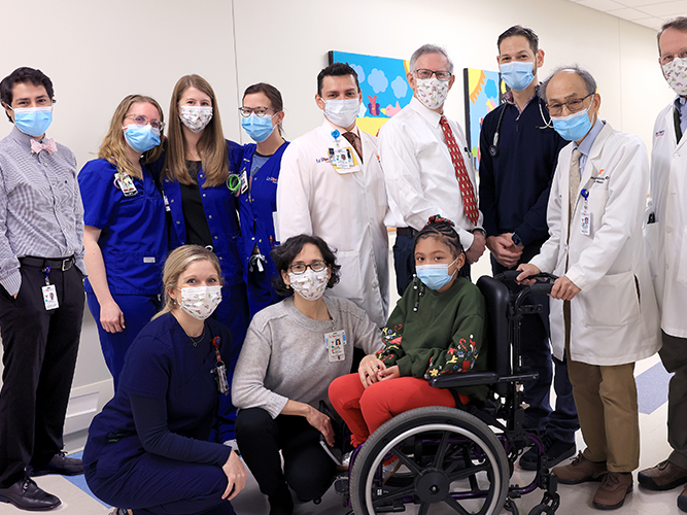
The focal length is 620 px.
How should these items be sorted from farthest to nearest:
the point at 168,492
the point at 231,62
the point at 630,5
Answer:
the point at 630,5
the point at 231,62
the point at 168,492

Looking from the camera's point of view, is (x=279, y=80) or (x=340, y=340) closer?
(x=340, y=340)

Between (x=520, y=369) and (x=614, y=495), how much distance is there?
0.70m

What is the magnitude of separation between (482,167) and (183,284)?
1507 millimetres

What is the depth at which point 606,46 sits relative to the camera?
269 inches

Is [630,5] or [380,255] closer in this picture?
[380,255]

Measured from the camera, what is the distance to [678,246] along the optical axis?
2.23 meters

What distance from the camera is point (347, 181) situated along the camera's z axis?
8.61ft

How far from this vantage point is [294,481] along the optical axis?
7.23 ft

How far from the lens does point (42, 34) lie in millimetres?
3031

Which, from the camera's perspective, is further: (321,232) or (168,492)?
(321,232)

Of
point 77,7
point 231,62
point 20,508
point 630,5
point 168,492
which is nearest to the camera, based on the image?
point 168,492

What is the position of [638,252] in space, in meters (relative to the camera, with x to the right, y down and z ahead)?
(1.09, -0.02, 2.24)

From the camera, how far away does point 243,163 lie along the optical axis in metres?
2.95

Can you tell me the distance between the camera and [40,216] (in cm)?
265

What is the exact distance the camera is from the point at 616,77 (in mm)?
7058

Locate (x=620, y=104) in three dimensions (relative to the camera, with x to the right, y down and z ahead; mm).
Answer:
(3276, -1810, 7177)

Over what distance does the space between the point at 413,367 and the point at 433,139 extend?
3.34 ft

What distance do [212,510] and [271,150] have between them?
1.60 m

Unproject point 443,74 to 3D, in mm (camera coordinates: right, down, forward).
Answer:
(422, -771, 2602)

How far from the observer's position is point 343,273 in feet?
8.57

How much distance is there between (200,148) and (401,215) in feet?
3.20

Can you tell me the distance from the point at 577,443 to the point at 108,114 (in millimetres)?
2842
